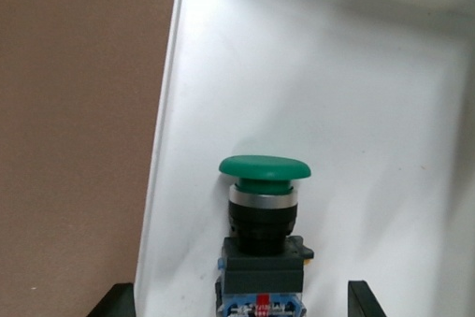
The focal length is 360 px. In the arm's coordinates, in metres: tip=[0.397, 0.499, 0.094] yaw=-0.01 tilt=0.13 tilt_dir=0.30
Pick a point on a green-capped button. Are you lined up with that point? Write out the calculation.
Green-capped button: pixel (263, 245)
Where the gripper would land: (241, 288)
Offset right in the image ≈ 0.009 m
Offset up in the image ≈ 0.025 m
Image right, in the arm's axes = (cos(yaw), sin(yaw)) = (cos(-0.01), sin(-0.01)) = (1.000, -0.010)
Image up, in the arm's axes = (-sin(yaw), cos(yaw)) = (0.010, 1.000)
Move = offset right × image right + offset up × image up = 0.009 × (1.000, -0.010) + 0.025 × (0.010, 1.000) = (0.009, 0.025) m
Target = tip + move = (0.397, 0.499) + (0.009, 0.025) = (0.406, 0.524) m
Distance to move = √(0.009² + 0.025²) = 0.027 m
Lined up (within 0.02 m)? 0.027 ≥ 0.02, so no
